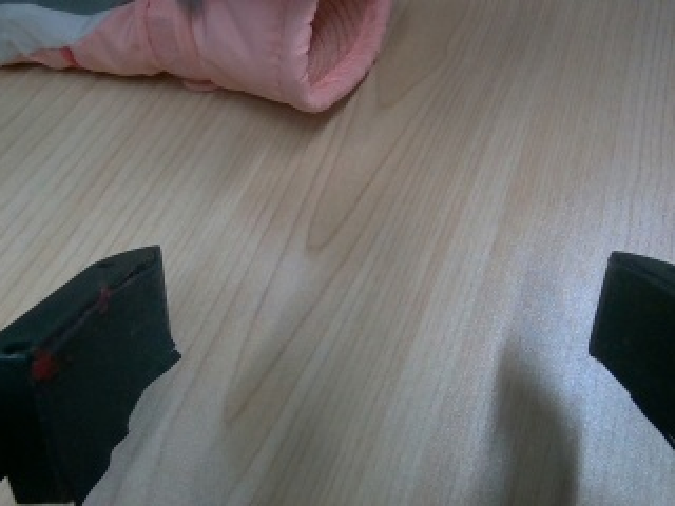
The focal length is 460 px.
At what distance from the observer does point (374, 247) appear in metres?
0.130

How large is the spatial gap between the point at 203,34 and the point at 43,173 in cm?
7.3

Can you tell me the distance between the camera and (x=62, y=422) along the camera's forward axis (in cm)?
6.2

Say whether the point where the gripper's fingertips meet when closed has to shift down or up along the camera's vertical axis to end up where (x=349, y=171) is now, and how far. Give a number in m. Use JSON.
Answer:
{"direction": "up", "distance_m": 0.033}

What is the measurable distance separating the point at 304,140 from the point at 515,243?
73mm

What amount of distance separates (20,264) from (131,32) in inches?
3.17

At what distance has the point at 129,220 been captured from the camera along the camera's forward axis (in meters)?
0.141

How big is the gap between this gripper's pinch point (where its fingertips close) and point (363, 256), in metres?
0.017

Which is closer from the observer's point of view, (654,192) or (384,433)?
(384,433)

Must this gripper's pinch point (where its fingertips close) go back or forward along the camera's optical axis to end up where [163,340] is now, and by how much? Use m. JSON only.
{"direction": "back", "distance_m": 0.023}

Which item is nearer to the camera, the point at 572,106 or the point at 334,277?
the point at 334,277

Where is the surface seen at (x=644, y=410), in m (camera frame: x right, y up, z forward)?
(0.053, -0.027, 0.078)

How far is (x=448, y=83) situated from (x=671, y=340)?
0.371 feet

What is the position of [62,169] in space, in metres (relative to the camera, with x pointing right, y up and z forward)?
(-0.093, 0.028, 0.154)

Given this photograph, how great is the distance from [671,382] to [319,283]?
0.080m

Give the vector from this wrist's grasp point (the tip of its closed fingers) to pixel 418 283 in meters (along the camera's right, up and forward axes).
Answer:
(0.012, -0.001, 0.010)

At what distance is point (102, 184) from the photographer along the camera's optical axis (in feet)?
0.490

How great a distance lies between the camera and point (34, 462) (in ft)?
0.199

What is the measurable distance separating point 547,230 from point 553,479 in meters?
0.064

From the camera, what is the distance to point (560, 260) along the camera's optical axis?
123mm

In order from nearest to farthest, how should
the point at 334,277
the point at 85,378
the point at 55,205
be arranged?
the point at 85,378, the point at 334,277, the point at 55,205

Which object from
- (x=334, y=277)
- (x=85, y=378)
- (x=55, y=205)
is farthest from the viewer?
(x=55, y=205)

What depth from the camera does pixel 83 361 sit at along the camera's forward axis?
0.066 meters

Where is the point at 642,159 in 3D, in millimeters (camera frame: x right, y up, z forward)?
(91, 28, 136)

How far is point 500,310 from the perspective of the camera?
0.118 metres

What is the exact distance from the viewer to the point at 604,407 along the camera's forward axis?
0.105 metres

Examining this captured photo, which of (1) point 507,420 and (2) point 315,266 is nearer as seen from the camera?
(1) point 507,420
